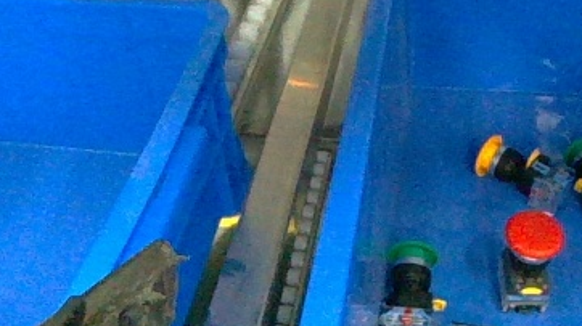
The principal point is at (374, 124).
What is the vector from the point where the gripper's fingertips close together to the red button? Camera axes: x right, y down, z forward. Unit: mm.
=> (102, 56, 347)
